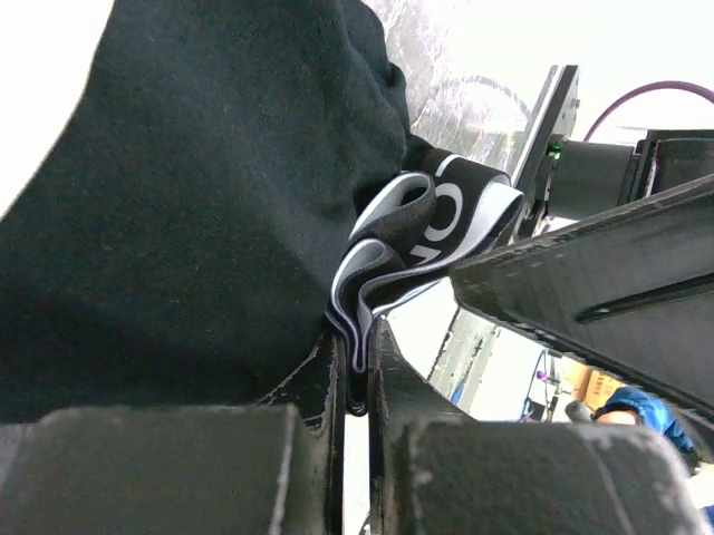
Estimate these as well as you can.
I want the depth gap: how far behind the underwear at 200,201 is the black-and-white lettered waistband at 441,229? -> approximately 5.9 cm
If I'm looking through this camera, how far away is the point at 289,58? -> approximately 10.4 cm
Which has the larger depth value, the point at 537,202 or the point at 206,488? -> the point at 537,202
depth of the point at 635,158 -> approximately 30.9 cm
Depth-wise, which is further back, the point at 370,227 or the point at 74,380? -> the point at 370,227
